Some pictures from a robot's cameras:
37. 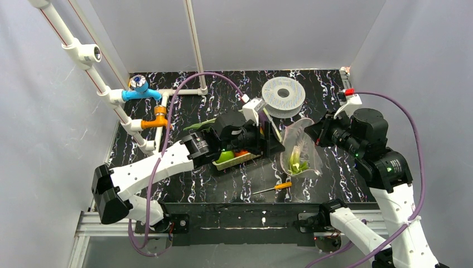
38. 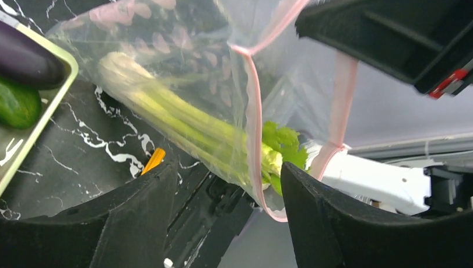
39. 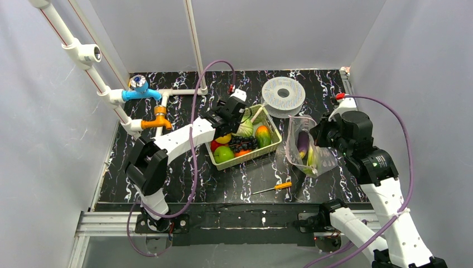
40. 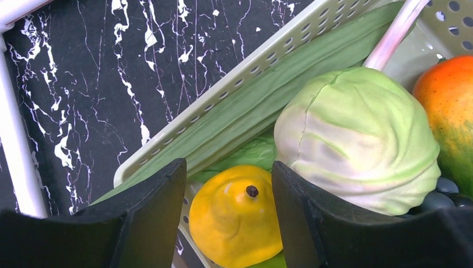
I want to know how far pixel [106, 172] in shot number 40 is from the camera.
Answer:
Maybe 12.0 in.
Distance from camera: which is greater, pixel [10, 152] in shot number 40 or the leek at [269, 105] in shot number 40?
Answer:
It's pixel [10, 152] in shot number 40.
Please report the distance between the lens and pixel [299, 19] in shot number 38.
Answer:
The depth is 5.9 in.
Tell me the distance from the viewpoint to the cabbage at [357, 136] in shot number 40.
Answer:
4.7 in.
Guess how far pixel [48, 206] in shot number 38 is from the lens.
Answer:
Estimated at 12.0 in.
